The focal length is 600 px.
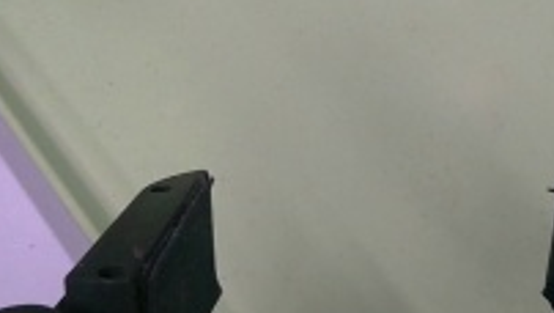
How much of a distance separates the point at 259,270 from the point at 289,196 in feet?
0.069

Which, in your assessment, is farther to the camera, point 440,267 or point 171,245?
point 440,267

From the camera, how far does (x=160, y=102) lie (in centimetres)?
17.4

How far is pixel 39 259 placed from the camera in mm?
158

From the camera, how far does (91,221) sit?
6.21 inches

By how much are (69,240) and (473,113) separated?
11.2 cm

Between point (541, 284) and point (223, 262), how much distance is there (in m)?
0.078

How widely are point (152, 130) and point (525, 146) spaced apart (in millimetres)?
102

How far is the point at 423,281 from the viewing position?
14.1cm

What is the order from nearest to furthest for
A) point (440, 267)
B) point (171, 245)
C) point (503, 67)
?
1. point (171, 245)
2. point (440, 267)
3. point (503, 67)

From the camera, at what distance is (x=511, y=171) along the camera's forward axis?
0.151m

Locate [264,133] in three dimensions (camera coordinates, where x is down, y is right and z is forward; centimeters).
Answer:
(-0.6, -0.3, 16.5)

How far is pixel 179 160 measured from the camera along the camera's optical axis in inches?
6.46

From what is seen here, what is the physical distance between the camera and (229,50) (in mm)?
179

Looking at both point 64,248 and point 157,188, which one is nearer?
point 157,188

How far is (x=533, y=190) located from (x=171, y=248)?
0.345 ft

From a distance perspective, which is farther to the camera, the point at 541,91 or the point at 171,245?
the point at 541,91

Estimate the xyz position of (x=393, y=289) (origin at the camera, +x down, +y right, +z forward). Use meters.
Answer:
(0.032, 0.028, 0.141)

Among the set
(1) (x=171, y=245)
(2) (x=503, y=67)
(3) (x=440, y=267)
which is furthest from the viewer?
(2) (x=503, y=67)

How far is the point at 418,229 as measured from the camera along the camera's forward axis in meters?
0.147

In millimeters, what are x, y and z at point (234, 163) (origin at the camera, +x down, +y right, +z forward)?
(2, -11, 162)

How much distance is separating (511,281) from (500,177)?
0.028 metres

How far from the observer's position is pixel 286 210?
15.4 centimetres
